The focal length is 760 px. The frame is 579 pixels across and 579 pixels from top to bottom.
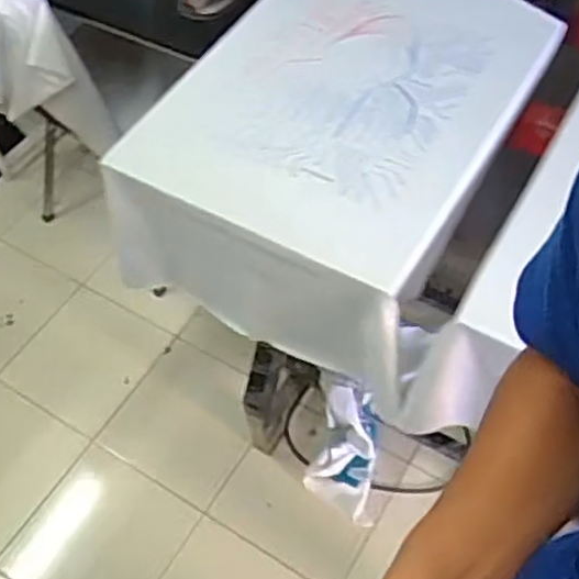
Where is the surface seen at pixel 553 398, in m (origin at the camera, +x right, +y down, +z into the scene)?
(0.165, 0.068, 0.478)

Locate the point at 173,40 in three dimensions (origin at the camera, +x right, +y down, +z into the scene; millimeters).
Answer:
(-215, -460, 1374)

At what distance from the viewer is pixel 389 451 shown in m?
1.669

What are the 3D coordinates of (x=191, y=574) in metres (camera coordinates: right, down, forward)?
(-0.199, 0.577, 1.568)

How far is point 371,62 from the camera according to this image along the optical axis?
3.302 feet

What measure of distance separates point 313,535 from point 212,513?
0.217 meters

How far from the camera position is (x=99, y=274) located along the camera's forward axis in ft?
6.845

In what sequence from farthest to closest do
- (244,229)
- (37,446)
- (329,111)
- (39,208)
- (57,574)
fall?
(39,208) → (37,446) → (57,574) → (329,111) → (244,229)

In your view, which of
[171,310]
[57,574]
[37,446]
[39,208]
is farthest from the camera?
[39,208]

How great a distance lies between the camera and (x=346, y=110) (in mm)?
965

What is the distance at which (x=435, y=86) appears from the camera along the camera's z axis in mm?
975

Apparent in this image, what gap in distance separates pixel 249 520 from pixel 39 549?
1.534 feet

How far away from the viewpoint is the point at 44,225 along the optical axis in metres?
2.164

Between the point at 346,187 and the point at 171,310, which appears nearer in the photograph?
the point at 346,187

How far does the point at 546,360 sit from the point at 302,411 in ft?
4.067

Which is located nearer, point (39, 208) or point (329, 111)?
point (329, 111)

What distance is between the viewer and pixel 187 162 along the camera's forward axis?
0.919 meters

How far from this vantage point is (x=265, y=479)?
65.31 inches

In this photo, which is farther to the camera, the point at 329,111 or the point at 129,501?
the point at 129,501

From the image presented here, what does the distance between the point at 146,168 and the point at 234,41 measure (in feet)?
0.803

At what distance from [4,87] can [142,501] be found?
891mm

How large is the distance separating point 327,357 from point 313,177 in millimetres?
243

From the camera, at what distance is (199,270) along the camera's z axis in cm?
99.3
